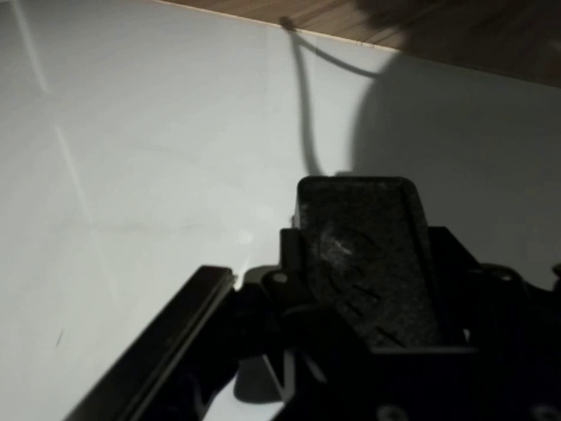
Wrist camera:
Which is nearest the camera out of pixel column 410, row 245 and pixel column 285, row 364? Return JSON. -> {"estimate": "pixel column 285, row 364"}
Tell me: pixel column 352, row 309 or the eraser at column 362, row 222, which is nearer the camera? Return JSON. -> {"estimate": "pixel column 352, row 309"}
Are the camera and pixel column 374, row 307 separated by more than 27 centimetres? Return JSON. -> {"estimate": false}
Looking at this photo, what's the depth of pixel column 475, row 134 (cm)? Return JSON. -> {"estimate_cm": 33.4}
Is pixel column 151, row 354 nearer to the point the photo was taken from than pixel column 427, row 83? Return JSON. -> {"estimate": true}
